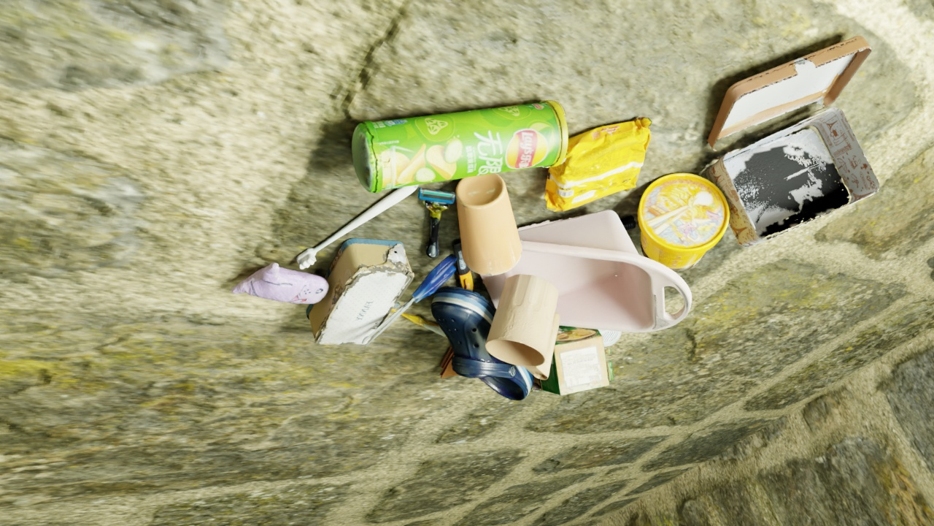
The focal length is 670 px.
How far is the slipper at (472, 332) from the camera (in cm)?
99.6
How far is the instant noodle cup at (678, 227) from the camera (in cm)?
95.3
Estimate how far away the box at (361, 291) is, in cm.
87.3
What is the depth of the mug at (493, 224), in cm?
81.8
